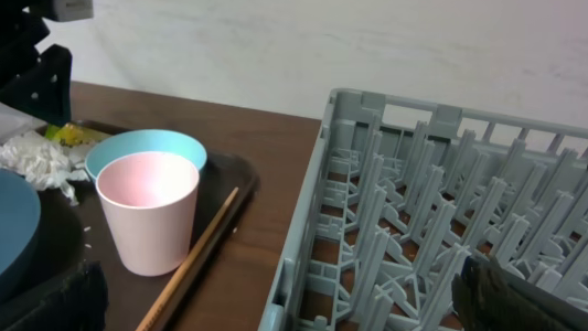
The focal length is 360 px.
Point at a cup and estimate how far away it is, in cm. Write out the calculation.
Pixel: (149, 180)
Opposite edges: (147, 152), (147, 275)
Span in pixels = 275 - 152 = 123 px
True span ~ 9.9 cm
Distance = focal length * true span / span in pixels = 360 * 9.9 / 123 = 29.0 cm
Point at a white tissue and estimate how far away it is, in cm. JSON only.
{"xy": [46, 161], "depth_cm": 37.0}
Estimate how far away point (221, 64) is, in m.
0.61
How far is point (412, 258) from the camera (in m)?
0.34
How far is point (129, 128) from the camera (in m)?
0.53
